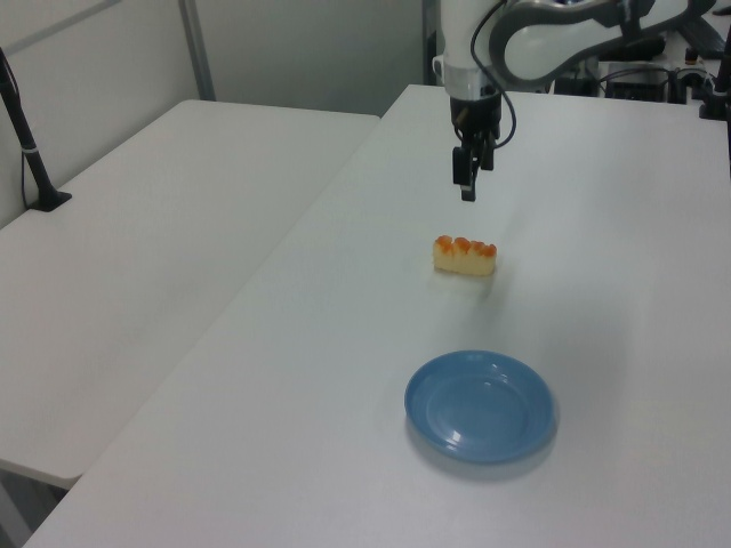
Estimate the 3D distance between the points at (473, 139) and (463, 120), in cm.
3.4
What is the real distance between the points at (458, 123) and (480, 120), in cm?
3.5
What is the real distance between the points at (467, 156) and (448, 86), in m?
0.10
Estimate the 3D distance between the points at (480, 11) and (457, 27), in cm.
3.6
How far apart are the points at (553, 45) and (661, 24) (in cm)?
12.3
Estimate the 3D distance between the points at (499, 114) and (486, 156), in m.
0.12
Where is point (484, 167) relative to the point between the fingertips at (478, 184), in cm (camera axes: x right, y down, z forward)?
1.6, -3.2, 2.7
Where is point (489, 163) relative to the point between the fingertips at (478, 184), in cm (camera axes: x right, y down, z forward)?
2.2, -3.6, 1.8
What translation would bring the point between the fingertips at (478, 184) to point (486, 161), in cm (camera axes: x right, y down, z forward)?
1.6, -4.0, 1.9
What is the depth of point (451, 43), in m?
0.95
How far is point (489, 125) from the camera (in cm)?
102.3
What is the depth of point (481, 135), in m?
1.06
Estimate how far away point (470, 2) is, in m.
0.90
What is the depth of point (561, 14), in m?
0.82
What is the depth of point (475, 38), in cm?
92.8
